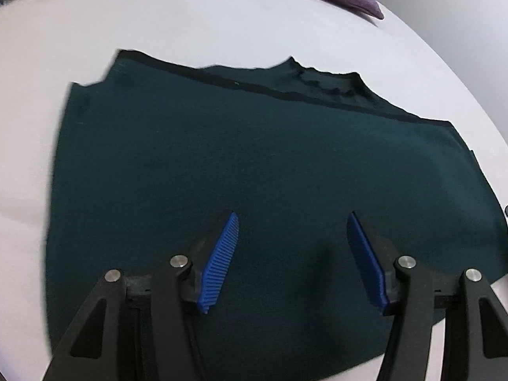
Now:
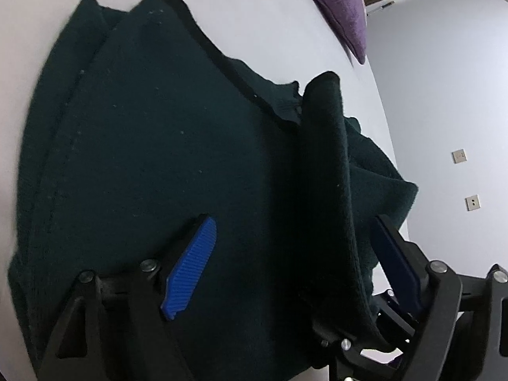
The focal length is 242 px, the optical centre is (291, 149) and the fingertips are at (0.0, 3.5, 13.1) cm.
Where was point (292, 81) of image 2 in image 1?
[287, 58]
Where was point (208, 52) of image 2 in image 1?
[179, 72]
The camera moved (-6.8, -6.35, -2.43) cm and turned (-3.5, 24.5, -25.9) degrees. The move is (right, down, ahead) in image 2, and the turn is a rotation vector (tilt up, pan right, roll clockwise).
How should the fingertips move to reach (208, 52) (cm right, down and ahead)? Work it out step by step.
In image 1: (179, 72)
Lens distortion: large, but it has little effect on this depth
Corrected for the turn = (179, 72) rotated by (3.5, -24.5, 25.9) degrees = (84, -59)
Disparity in x = 84 - 208 = -124 px
Pixels from centre = 84 - 291 = -207 px
Depth = (focal length × move right - pixels from centre × move ahead) / disparity = (242 × (-6.8) - (-207) × (-2.43)) / (-124) = (-1645.6 - 503.01) / (-124) = -2148.61 / (-124) = 17.3 cm
Right of the camera ≈ -6.5 cm
Down from the camera ≈ -7.7 cm
From the fingertips = (right, down, depth) - fingertips = (-6.5, -7.7, 17.3) - (0.0, 3.5, 13.1) = (-6.5, -11.2, 4.2) cm
Between the fingers? no
